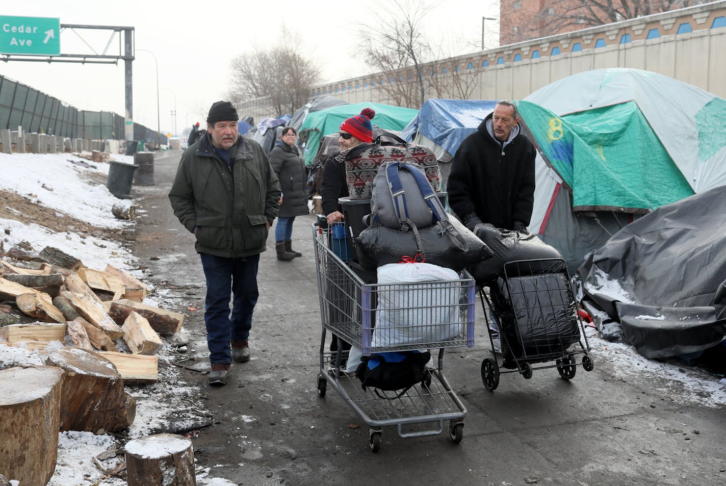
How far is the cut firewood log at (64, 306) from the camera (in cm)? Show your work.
Opposite edges: (55, 296), (74, 319)
Physical span ≈ 25.2 cm
Span in pixels = √((74 - 55)² + (319 - 296)²) = 30 px
Focal length ≈ 650 px
Distance = focal length · physical span / span in pixels = 650 · 25.2 / 30 = 546.0 cm
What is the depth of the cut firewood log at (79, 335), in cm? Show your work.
Opposite edges: (67, 321), (92, 350)
Physical span ≈ 30.0 cm
Span in pixels = √((92 - 67)² + (350 - 321)²) = 38 px
Distance = focal length · physical span / span in pixels = 650 · 30.0 / 38 = 513.2 cm
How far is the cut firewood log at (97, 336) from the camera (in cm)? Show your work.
Opposite edges: (78, 316), (113, 351)
Physical span ≈ 39.6 cm
Span in pixels = √((113 - 78)² + (351 - 316)²) = 49 px
Distance = focal length · physical span / span in pixels = 650 · 39.6 / 49 = 525.3 cm
